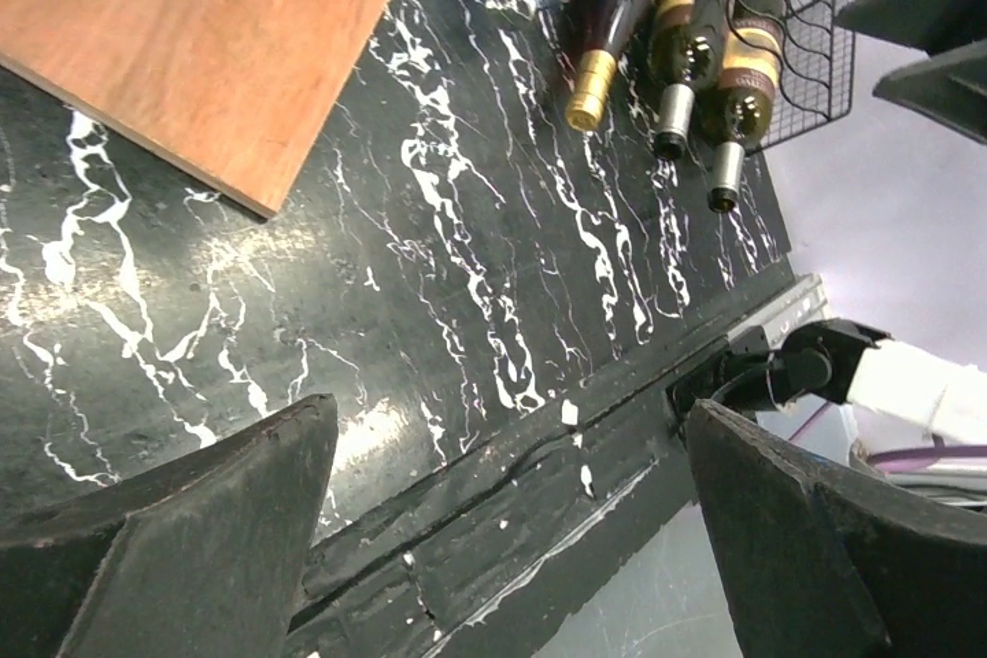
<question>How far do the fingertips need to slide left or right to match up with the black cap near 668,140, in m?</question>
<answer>0.133 meters to the right, more or less.</answer>
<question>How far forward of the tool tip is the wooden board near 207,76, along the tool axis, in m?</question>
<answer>0.228 meters more.</answer>
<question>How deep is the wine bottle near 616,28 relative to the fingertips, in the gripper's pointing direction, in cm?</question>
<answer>43.2 centimeters ahead.</answer>
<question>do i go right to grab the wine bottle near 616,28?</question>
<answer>Yes.</answer>
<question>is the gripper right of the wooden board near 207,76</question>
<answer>Yes.</answer>
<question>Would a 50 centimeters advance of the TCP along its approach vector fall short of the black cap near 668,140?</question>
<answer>No.</answer>
